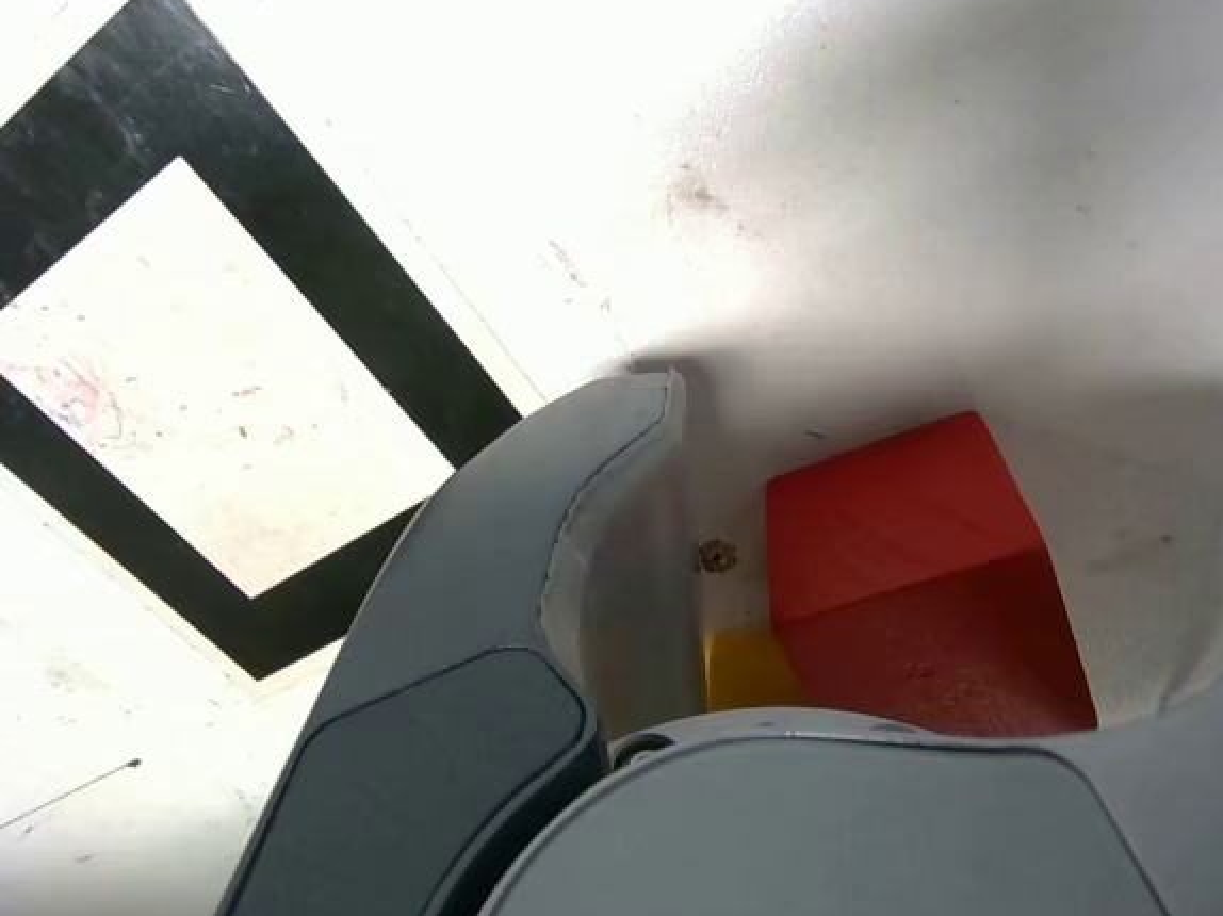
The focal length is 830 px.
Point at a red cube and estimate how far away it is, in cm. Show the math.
Location: (917, 574)
Opposite edges: (786, 650), (1049, 563)
Size in pixels = sqrt((1049 - 786)**2 + (650 - 563)**2) = 277 px
Physical size ~ 3.8 cm
Depth = focal length * physical size / size in pixels = 830 * 3.8 / 277 = 11.4 cm
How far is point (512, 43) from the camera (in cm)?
12.0
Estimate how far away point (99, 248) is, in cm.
14.0
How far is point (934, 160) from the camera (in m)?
0.125
